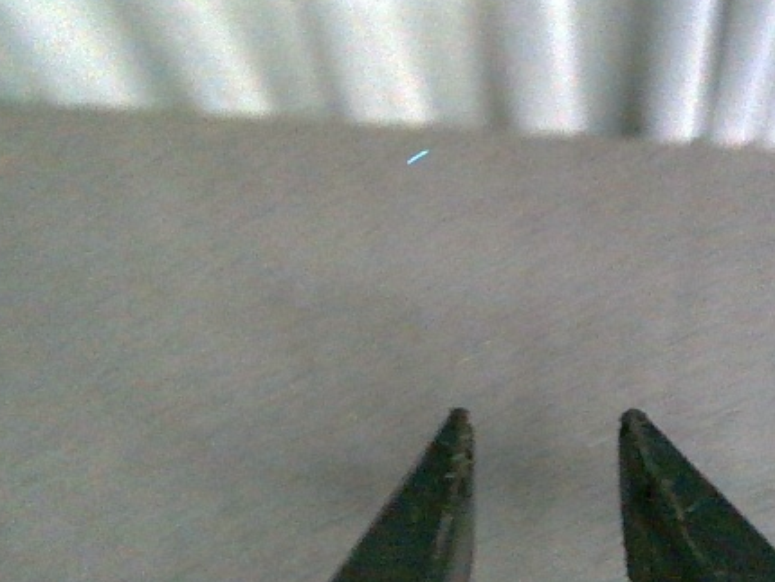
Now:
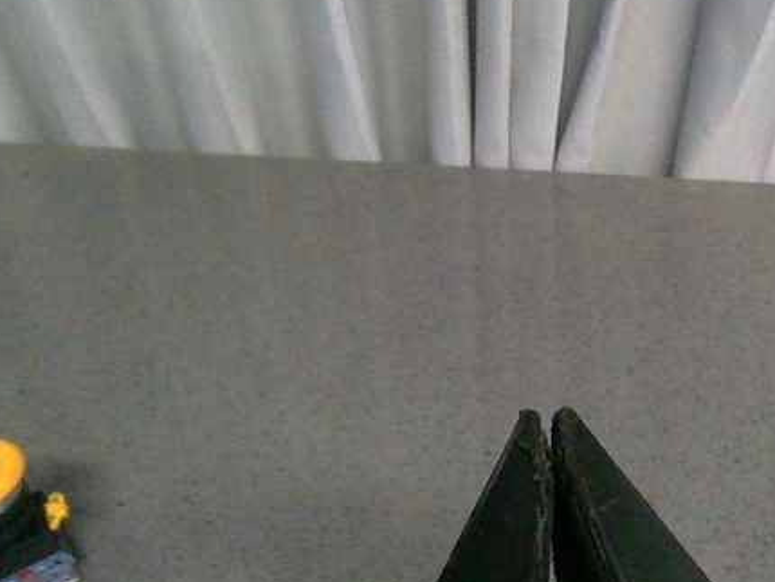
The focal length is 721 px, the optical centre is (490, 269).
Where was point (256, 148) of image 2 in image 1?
[420, 107]
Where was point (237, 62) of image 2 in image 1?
[401, 10]
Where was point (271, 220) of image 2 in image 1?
[465, 229]
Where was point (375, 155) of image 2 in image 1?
[574, 120]
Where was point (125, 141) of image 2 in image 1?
[257, 99]
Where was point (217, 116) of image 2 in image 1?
[375, 75]
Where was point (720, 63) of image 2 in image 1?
out of view
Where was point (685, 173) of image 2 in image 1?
out of view
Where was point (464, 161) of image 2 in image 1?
[693, 131]
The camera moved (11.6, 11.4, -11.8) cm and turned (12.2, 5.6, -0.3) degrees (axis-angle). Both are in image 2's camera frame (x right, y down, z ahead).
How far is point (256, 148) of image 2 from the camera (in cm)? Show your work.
Match in image 1: (420, 107)
Lens distortion: small
Without the rotation = (420, 107) rotated by (-12.2, -5.6, 0.3) degrees = (351, 262)
Shift in y = 262 - 148 = 114 px
Pixels from centre = 262 - 269 = -7 px
Depth = (focal length * move down - pixels from centre * move ahead) / shift = (721 * 11.4 - (-7) * (-11.8)) / 114 = (8219.4 - 82.6) / 114 = 8136.8 / 114 = 71.4 cm
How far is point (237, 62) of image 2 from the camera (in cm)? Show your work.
Match in image 1: (401, 10)
Lens distortion: small
Without the rotation = (401, 10) rotated by (-12.2, -5.6, 0.3) degrees = (336, 170)
Shift in y = 170 - 62 = 108 px
Pixels from centre = 170 - 269 = -99 px
Depth = (focal length * move down - pixels from centre * move ahead) / shift = (721 * 11.4 - (-99) * (-11.8)) / 108 = (8219.4 - 1168.2) / 108 = 7051.2 / 108 = 65.3 cm
